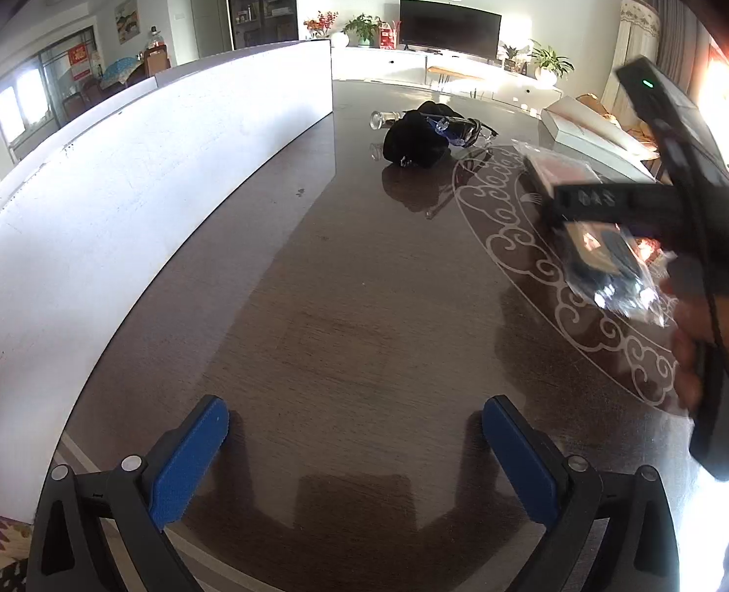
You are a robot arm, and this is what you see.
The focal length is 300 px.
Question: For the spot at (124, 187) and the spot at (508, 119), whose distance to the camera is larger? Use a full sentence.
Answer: Comparing the spot at (508, 119) and the spot at (124, 187), the more distant object is the spot at (508, 119).

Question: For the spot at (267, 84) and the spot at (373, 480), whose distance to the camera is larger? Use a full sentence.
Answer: Comparing the spot at (373, 480) and the spot at (267, 84), the more distant object is the spot at (267, 84).

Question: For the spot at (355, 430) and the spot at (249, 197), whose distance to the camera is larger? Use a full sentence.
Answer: Comparing the spot at (249, 197) and the spot at (355, 430), the more distant object is the spot at (249, 197).

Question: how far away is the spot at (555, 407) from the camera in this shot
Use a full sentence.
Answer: The estimated depth of the spot at (555, 407) from the camera is 108 mm.

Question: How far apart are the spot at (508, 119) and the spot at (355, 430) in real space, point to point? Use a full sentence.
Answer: The actual distance between the spot at (508, 119) and the spot at (355, 430) is close to 474 mm.

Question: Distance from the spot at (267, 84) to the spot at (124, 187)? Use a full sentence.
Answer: distance from the spot at (124, 187) to the spot at (267, 84) is roughly 148 mm

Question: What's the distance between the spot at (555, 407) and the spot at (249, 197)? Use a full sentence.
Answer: Measured point to point, the spot at (555, 407) and the spot at (249, 197) are 224 mm apart.

